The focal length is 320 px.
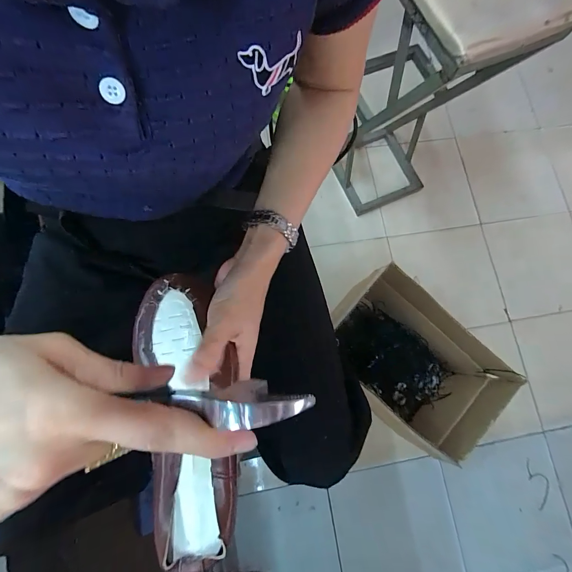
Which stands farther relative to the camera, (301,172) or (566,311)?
(566,311)

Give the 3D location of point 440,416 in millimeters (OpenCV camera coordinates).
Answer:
(503, 426, 1046)

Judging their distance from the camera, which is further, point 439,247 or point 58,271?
point 439,247

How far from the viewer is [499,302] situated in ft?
4.117

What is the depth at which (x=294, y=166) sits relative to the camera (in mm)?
323

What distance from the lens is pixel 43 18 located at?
0.146 m

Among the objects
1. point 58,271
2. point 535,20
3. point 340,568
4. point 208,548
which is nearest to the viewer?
point 208,548

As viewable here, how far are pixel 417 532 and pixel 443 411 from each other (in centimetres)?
41.2

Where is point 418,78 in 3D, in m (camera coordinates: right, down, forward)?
(0.473, -0.742, 1.148)

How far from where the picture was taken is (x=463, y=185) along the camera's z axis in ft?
4.478

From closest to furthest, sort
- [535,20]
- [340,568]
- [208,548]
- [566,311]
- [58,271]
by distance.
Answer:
[208,548]
[58,271]
[535,20]
[340,568]
[566,311]

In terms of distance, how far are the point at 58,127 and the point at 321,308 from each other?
331 millimetres

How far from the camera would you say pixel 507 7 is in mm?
637

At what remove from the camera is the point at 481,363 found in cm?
90.9

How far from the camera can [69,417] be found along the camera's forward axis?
13.3 centimetres

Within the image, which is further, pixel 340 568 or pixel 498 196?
pixel 498 196

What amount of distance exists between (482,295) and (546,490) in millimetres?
693

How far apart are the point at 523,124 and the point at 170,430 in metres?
1.934

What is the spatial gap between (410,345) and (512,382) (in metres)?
0.362

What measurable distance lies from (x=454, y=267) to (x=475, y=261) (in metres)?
0.087

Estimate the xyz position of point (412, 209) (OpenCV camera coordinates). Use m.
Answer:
(0.525, -0.317, 1.337)

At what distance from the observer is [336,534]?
1034 millimetres

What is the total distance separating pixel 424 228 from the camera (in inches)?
52.10
